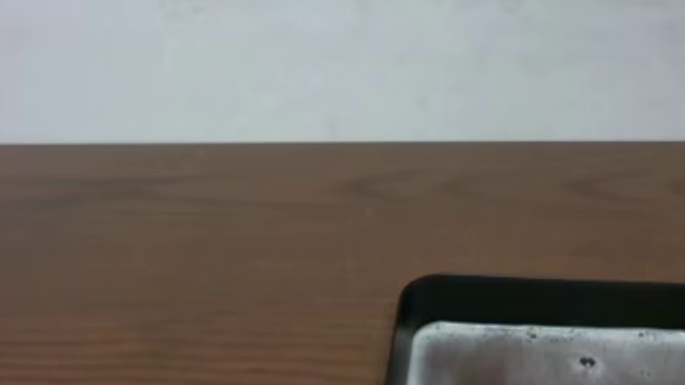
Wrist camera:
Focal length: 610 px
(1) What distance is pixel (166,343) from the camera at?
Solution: 14.6 inches
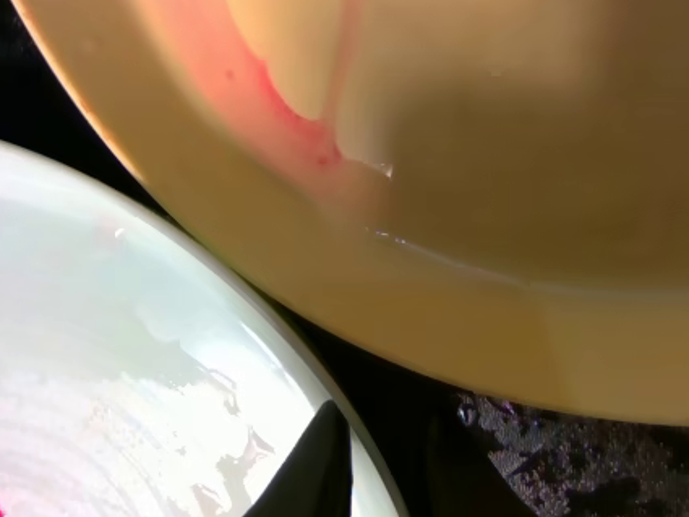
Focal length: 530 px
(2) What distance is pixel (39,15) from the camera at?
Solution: 3.1 inches
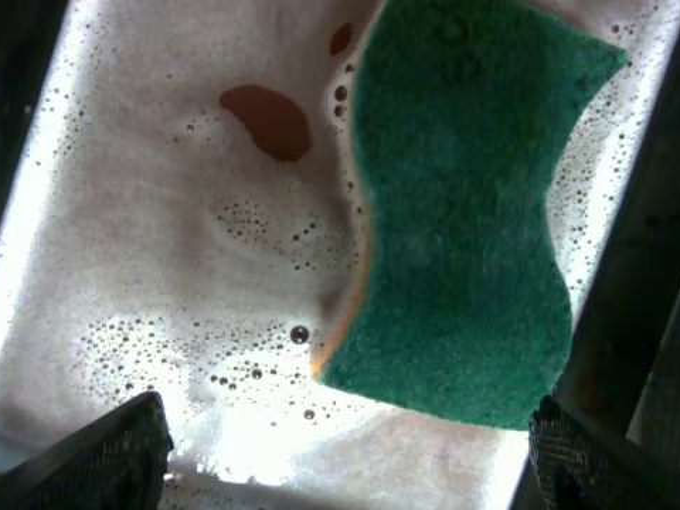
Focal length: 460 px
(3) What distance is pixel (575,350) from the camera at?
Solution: 5.8 inches
